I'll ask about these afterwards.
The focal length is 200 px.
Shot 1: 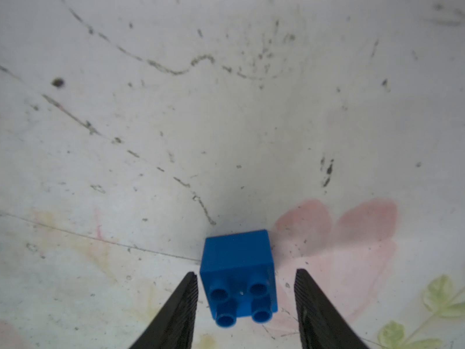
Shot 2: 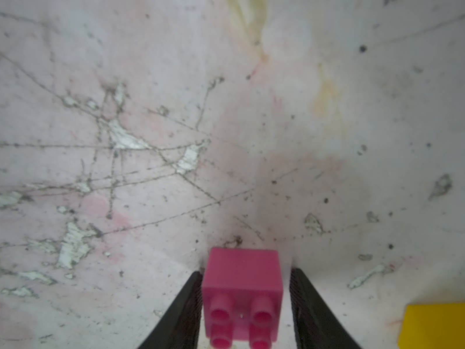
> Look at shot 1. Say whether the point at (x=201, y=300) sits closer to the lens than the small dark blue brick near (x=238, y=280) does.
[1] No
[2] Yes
[1] No
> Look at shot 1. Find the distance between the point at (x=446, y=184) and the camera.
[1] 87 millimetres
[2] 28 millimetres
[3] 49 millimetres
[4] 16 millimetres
[1] 87 millimetres
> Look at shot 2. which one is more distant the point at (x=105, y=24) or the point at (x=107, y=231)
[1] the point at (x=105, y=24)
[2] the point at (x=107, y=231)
[2] the point at (x=107, y=231)
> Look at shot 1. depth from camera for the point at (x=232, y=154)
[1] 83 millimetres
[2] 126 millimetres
[1] 83 millimetres
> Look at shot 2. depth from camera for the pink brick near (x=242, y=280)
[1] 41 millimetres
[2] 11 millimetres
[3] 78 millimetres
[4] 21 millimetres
[3] 78 millimetres
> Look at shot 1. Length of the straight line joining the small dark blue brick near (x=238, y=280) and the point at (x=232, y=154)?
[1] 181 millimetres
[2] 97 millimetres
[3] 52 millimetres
[3] 52 millimetres
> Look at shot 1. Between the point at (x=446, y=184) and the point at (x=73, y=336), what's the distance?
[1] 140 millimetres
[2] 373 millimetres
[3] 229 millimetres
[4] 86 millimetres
[3] 229 millimetres
